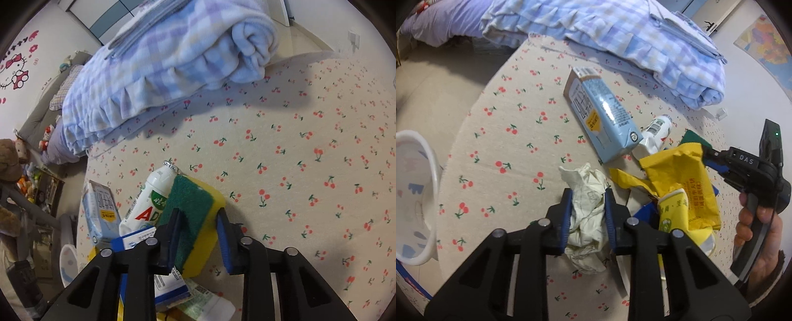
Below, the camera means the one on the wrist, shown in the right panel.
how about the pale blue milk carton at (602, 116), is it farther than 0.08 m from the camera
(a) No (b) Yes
b

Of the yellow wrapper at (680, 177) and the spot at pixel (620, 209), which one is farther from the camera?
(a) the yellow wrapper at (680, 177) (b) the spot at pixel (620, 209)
a

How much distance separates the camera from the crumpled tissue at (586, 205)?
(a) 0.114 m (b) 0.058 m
a

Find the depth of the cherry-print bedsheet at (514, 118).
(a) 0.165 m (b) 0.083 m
a

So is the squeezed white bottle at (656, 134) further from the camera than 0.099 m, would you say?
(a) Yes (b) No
a

